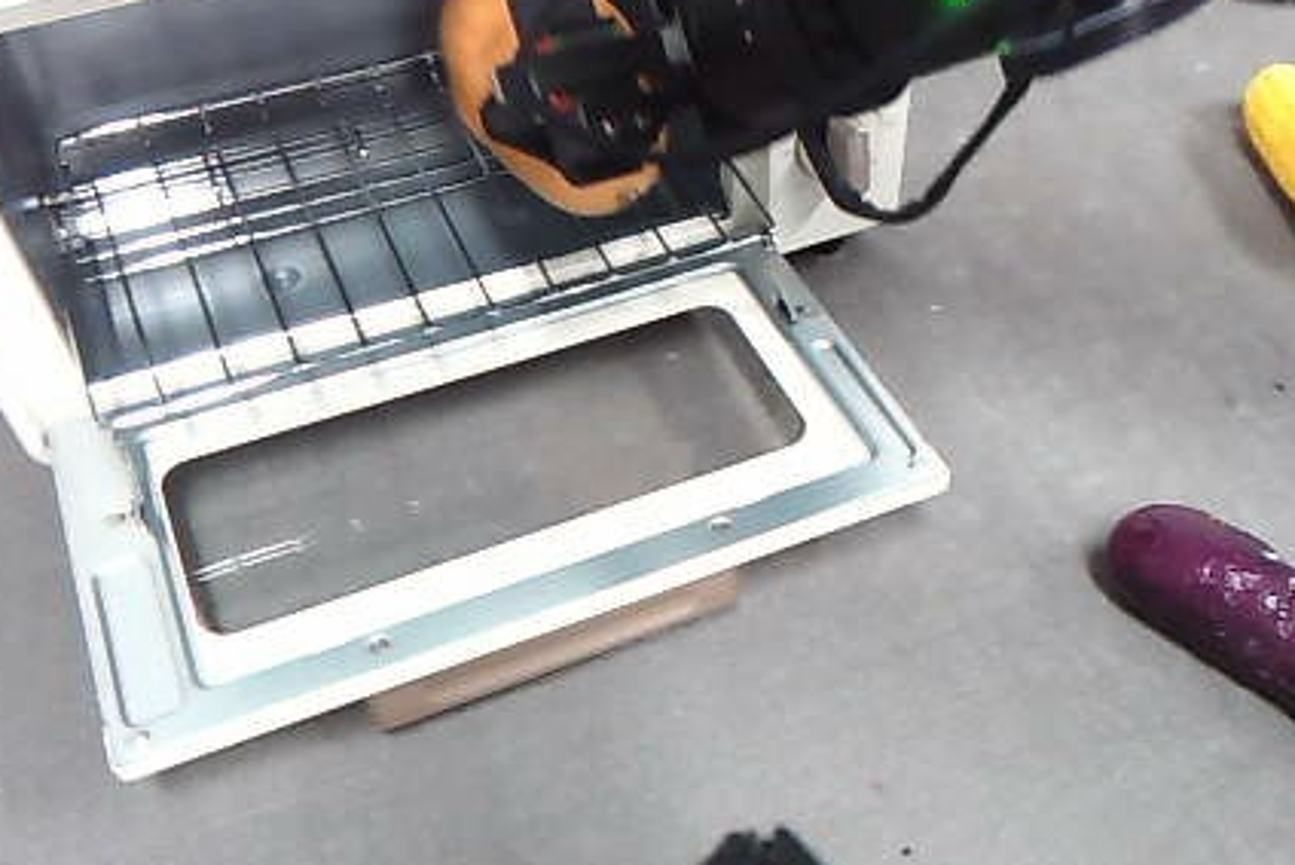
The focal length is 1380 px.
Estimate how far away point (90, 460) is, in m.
0.493
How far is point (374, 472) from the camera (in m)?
0.553
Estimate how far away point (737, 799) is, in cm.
46.8
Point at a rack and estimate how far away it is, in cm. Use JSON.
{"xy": [270, 233], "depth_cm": 57.7}
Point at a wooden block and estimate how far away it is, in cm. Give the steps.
Location: (441, 692)
Edges: (371, 717), (738, 583)
Apparent span = √((738 − 371)² + (717 − 583)²) = 391 px
Physical span ≈ 14.0 cm
Distance from the camera = focal length × physical span / apparent span = 1380 × 14.0 / 391 = 49.4 cm
